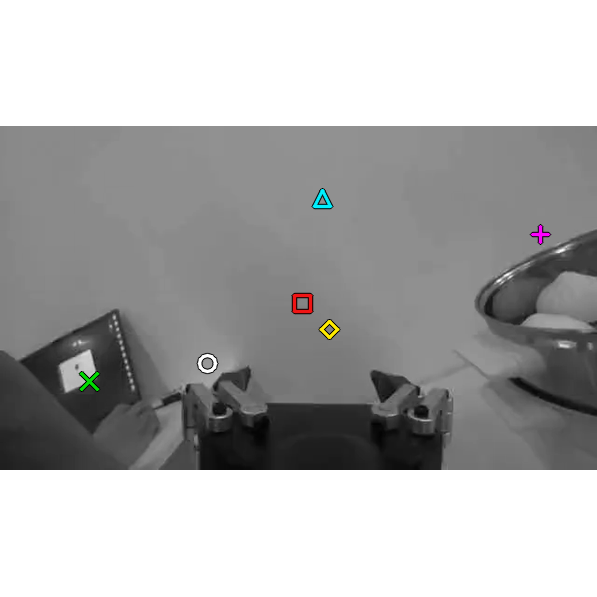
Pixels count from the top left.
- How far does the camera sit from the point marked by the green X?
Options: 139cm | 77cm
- 77cm
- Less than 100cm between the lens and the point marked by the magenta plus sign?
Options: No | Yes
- Yes
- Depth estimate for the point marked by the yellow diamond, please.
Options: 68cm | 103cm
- 68cm
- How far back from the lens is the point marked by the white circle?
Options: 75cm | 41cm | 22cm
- 75cm
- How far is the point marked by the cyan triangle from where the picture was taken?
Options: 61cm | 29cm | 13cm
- 61cm
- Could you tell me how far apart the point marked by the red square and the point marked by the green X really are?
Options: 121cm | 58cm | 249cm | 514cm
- 58cm
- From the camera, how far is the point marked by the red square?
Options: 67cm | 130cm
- 67cm
